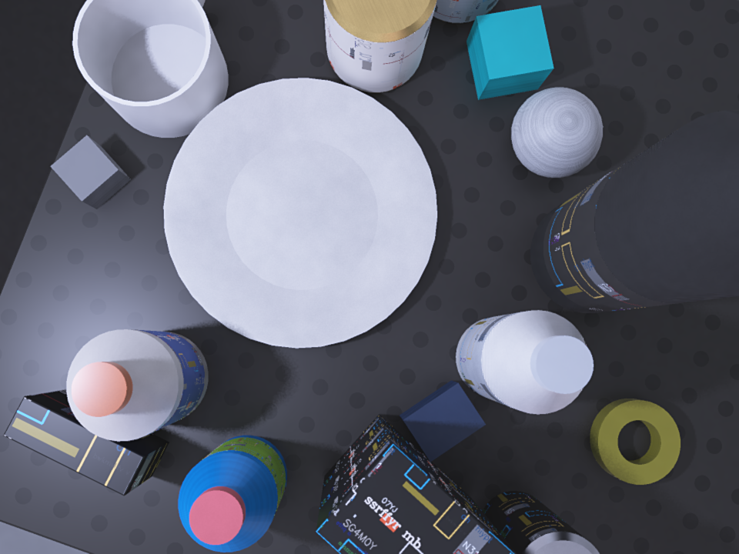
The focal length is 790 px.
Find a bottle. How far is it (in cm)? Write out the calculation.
Position in the image: (233, 494)
Edges: (201, 460), (268, 526)
Size in the image = √((268 - 201)² + (526 - 460)²) = 94 px
True size ≈ 5.7 cm
Distance from the camera = focal length × true size / size in the image = 790 × 5.7 / 94 = 47.9 cm
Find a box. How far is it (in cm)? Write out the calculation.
Position in the image: (81, 448)
Edges: (19, 405), (153, 472)
Size in the image = √((153 - 19)² + (472 - 405)²) = 150 px
True size ≈ 10.1 cm
Distance from the camera = focal length × true size / size in the image = 790 × 10.1 / 150 = 53.2 cm
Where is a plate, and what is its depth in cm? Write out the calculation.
Position in the image: (300, 212)
Edges: (178, 152), (421, 273)
Size in the image = √((421 - 178)² + (273 - 152)²) = 271 px
True size ≈ 19.9 cm
Distance from the camera = focal length × true size / size in the image = 790 × 19.9 / 271 = 58.0 cm
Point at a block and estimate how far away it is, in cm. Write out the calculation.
Position in the image: (442, 420)
Edges: (415, 438), (469, 402)
Size in the image = √((469 - 415)² + (438 - 402)²) = 65 px
True size ≈ 4.6 cm
Distance from the camera = focal length × true size / size in the image = 790 × 4.6 / 65 = 55.9 cm
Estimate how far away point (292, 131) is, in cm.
59.6
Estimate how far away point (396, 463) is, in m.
0.41
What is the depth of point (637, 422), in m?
0.59
